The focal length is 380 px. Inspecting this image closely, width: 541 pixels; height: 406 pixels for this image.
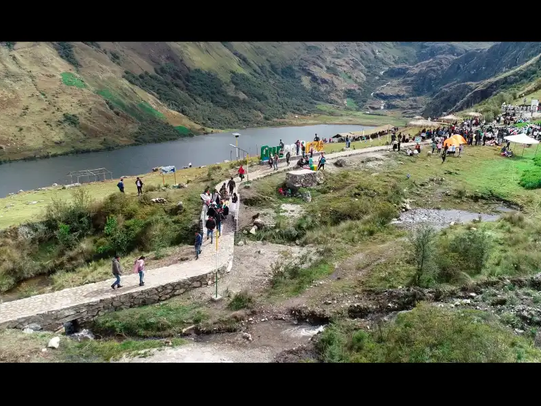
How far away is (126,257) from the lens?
20.8 metres

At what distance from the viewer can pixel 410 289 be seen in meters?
14.0

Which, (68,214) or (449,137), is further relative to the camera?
(449,137)

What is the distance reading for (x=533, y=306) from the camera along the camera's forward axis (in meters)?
12.1

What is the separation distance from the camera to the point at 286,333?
505 inches

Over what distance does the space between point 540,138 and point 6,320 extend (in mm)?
46783

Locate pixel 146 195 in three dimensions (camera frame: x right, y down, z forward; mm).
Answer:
(-8379, -525, 25437)

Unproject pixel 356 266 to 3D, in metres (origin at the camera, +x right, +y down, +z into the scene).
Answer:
(3.84, 2.84, 16.85)

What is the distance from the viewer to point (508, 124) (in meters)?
47.0

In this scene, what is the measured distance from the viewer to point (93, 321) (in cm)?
1433

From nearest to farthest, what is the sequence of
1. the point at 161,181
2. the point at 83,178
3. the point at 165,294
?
the point at 165,294 < the point at 161,181 < the point at 83,178

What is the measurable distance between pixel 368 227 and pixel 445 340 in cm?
1237

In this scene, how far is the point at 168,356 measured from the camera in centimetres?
1133

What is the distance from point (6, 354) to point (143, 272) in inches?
213

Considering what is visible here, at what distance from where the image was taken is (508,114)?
53.3 metres

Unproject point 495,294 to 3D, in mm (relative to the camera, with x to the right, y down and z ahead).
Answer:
(7895, 3193, 13152)

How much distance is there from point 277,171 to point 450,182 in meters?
14.3

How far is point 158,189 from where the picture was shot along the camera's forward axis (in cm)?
2919

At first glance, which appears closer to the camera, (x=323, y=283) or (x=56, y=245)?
(x=323, y=283)

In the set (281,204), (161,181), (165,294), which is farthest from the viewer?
(161,181)

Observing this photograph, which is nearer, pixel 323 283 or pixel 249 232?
pixel 323 283

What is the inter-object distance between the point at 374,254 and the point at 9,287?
1849 centimetres

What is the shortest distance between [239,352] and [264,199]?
14.8 meters
